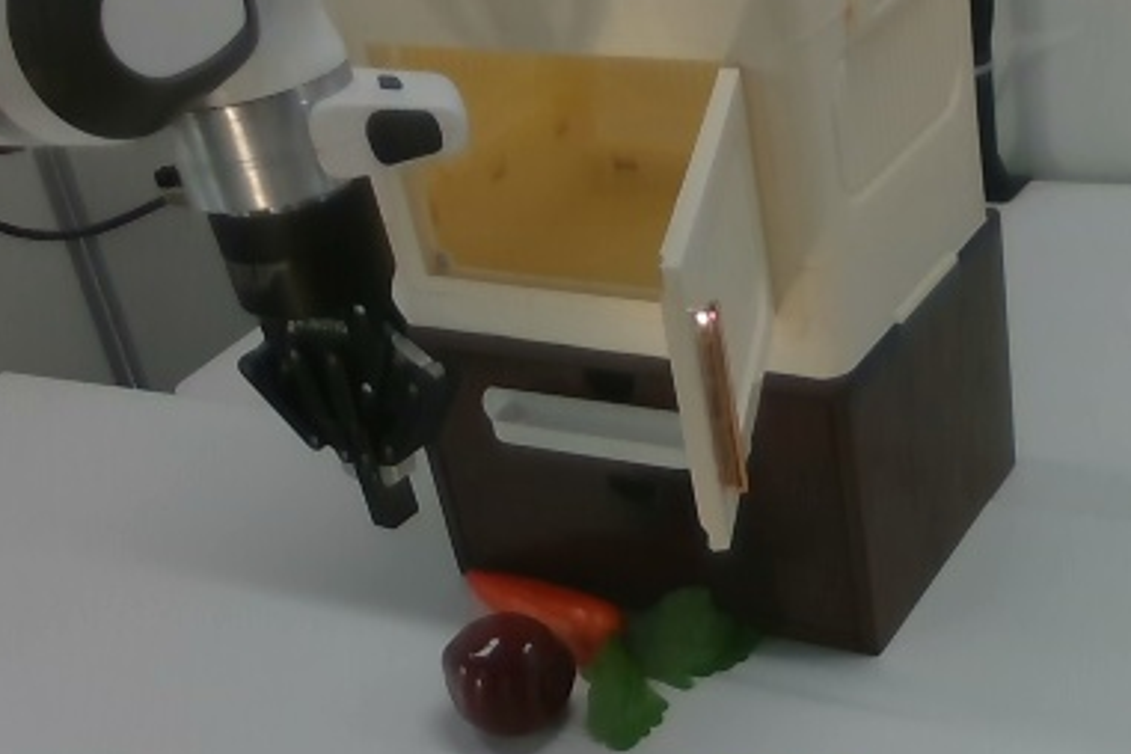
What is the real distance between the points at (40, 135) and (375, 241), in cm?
16.7
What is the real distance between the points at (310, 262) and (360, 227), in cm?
3.0
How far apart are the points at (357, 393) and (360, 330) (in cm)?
3.5
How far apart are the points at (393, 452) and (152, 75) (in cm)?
23.1
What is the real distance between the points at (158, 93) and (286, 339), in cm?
18.8
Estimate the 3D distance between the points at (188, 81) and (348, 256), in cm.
12.7
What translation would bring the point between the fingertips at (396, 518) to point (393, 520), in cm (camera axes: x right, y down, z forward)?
0.1, 0.2, -1.2
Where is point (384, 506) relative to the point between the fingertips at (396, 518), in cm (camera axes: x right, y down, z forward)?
-0.2, -0.6, -1.8
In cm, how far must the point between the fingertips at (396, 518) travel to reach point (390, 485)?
2.8
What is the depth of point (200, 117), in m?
0.774
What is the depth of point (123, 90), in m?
0.691
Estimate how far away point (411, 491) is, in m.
0.910
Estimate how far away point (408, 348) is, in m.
0.850
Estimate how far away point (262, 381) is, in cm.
90.1
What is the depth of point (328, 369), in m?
0.858
